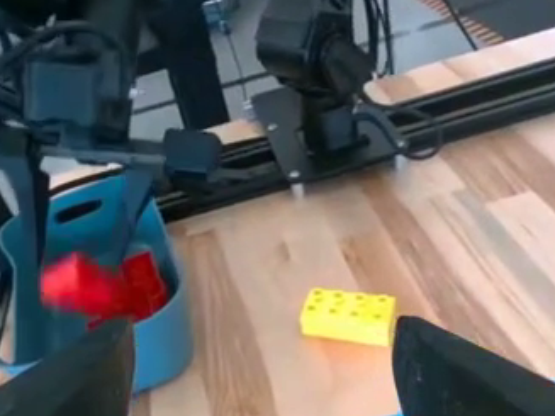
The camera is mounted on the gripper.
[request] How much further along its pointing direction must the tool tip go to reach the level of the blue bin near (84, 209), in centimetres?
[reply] 41.1 centimetres
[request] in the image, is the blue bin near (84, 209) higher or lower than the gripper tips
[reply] Higher
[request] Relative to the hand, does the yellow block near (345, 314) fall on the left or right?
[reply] Right
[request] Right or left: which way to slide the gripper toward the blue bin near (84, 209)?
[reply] Left
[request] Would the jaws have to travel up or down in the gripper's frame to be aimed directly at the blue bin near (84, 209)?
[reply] Down
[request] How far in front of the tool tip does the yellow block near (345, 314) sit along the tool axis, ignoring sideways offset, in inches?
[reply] 10.3 inches
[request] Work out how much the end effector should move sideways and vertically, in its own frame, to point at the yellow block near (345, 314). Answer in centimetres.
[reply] 8.3 centimetres to the right, then 13.0 centimetres down
